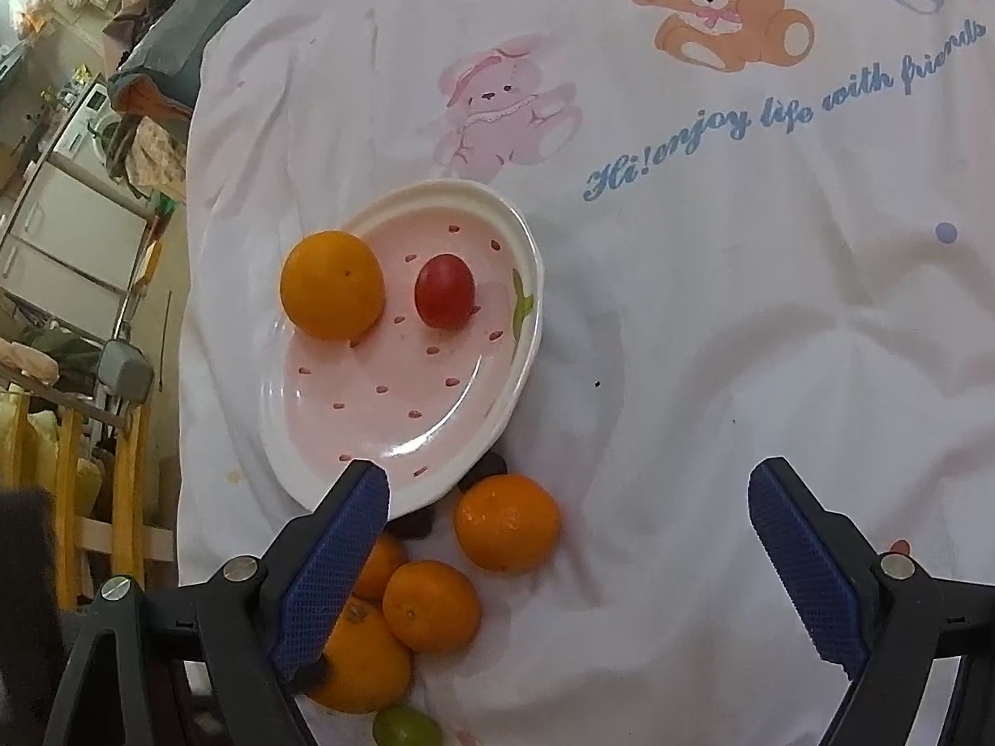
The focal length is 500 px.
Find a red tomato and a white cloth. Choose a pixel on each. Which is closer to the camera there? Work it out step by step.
Red tomato: at (443, 291), depth: about 24.8 cm
White cloth: at (831, 318), depth: about 18.9 cm
Depths: 18.9 < 24.8
Closer: white cloth
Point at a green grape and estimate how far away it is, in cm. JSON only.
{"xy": [405, 735], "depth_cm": 15.9}
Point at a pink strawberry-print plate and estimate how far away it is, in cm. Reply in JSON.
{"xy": [524, 357], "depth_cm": 21.2}
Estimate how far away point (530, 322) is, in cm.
21.8
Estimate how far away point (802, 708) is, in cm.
12.4
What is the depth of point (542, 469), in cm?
21.5
